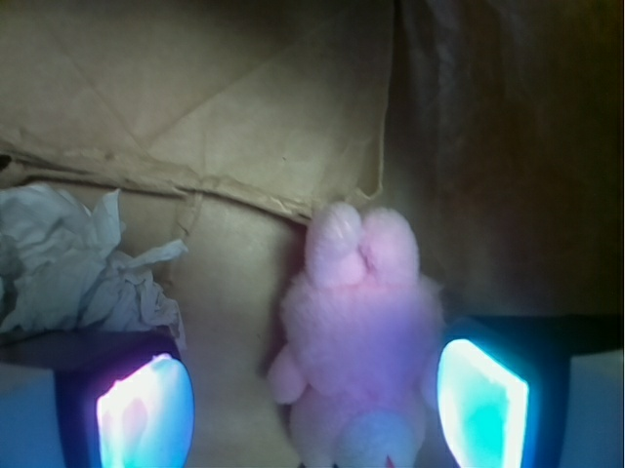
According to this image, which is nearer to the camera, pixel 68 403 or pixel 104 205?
pixel 68 403

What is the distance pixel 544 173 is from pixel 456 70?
0.04m

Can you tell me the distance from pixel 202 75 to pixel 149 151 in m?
0.03

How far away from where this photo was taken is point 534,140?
0.264ft

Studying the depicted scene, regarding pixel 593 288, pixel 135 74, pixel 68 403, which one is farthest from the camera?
pixel 135 74

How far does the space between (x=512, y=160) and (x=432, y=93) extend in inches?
1.48

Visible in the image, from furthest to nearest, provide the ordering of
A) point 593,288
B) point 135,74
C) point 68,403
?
point 135,74 > point 593,288 > point 68,403

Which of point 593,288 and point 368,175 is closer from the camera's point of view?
point 593,288

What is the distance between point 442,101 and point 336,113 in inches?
1.46

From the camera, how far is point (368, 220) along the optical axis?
0.254ft

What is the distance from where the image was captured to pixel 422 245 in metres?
0.11

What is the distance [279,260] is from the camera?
0.338 ft

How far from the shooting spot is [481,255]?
0.10 metres

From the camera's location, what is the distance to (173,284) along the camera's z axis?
0.315 ft

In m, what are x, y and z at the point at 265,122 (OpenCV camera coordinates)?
(-0.010, -0.036, 0.101)

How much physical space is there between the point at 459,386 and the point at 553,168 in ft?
0.20

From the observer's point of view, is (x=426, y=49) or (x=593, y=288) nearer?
(x=593, y=288)

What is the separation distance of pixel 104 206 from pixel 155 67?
45mm

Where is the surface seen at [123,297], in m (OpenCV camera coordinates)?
(-0.045, 0.015, 0.082)

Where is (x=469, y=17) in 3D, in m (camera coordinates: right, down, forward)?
(0.049, -0.064, 0.087)

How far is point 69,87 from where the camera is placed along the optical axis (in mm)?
89

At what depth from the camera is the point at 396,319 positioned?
0.260 feet

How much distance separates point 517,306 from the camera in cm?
9.0
